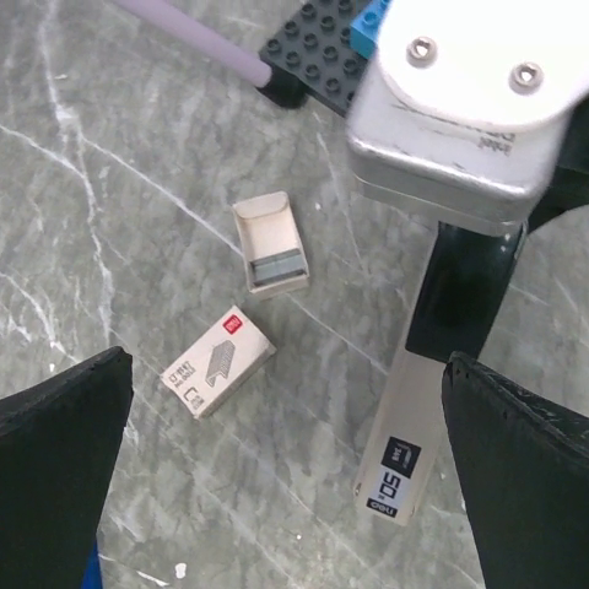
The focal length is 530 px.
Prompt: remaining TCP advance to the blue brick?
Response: 22.2 cm

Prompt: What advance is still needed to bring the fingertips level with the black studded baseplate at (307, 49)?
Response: 23.9 cm

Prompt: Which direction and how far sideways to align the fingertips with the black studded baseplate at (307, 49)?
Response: Right 0.3 cm

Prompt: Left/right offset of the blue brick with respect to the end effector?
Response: Right 3.2 cm

